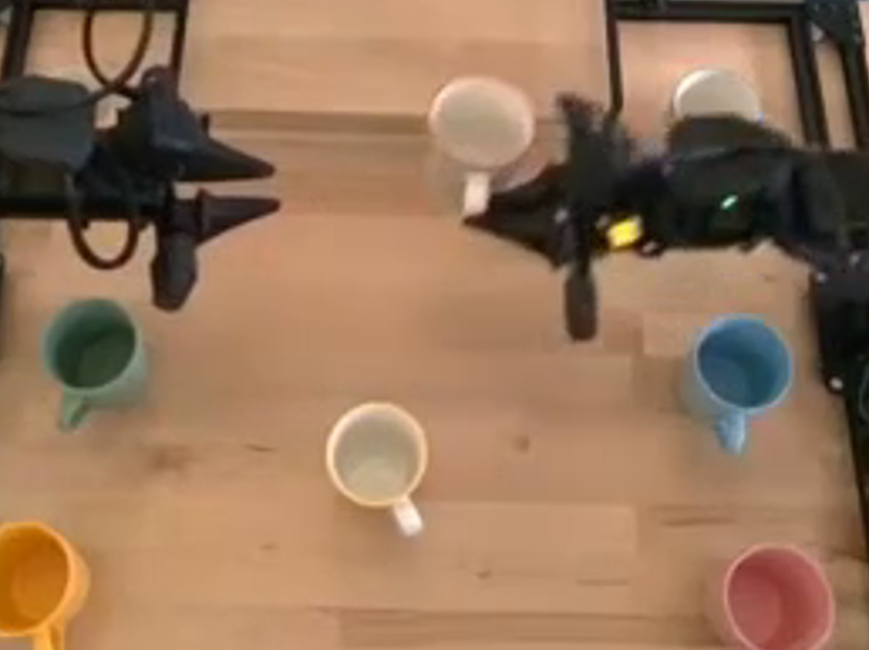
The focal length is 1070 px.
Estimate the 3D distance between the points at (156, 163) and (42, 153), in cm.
8.7
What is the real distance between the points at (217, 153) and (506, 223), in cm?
22.1
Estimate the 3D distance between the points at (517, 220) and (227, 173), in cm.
22.1
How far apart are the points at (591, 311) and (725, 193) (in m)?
0.123
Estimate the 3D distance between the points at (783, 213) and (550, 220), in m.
0.158
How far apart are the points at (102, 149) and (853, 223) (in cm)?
51.5
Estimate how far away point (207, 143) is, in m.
0.789
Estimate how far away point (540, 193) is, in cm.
79.4
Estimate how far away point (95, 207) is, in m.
0.739
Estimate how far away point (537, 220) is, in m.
0.786
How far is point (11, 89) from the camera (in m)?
0.655
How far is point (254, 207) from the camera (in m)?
0.786
